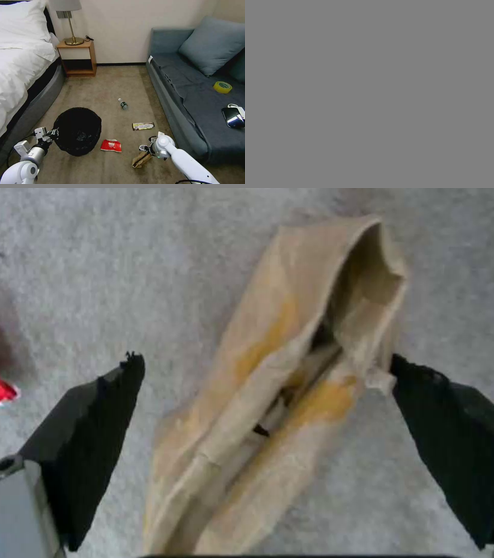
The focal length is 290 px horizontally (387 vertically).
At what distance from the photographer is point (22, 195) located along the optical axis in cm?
17.6

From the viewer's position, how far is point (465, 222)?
0.14 metres

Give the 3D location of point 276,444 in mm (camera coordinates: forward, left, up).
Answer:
(127, -13, -23)

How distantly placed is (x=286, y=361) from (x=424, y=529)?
127 mm

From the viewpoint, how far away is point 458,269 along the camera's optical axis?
0.14 m

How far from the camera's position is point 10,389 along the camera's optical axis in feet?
0.63

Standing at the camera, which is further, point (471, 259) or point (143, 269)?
point (143, 269)

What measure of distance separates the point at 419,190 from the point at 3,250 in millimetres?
246

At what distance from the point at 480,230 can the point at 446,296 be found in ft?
0.08

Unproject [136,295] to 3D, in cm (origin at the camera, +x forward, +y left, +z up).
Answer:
(17.6, 6.7, 3.6)

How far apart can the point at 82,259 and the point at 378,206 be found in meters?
0.17

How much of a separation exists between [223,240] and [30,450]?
0.12 m

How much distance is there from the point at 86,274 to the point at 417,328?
0.19 m

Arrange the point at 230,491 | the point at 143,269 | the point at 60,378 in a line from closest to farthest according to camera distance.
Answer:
the point at 230,491, the point at 143,269, the point at 60,378

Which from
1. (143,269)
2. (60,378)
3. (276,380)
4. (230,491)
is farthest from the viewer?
(60,378)

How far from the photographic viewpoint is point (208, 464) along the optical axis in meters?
0.14

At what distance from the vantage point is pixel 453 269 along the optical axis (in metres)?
0.14

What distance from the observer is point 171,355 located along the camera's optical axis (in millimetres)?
180

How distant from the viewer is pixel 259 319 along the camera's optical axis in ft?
0.45

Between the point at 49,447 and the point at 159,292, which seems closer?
the point at 49,447

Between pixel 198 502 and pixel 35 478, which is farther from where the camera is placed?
pixel 198 502

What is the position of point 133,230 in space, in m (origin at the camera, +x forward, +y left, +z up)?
(0.167, 0.066, 0.062)

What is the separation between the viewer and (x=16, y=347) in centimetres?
20.3
